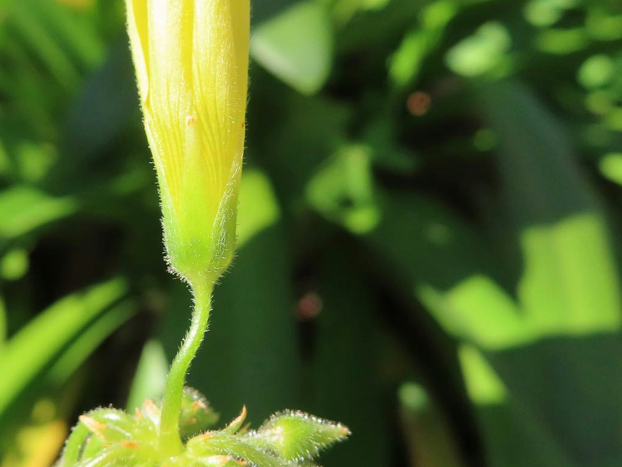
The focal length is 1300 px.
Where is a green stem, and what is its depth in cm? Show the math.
Location: (182, 367)
Opposite edges: (164, 448), (208, 280)
Size in the image = sqrt((208 - 164)^2 + (448 - 280)^2) = 174 px
Actual size: about 1.0 cm
Depth = focal length * actual size / size in the image = 1300 * 1.0 / 174 = 7.5 cm
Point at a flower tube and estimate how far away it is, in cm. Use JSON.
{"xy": [192, 57], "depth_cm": 7.3}
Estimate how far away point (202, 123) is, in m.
0.074
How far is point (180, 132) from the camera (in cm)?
7.4
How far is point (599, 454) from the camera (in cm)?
11.4
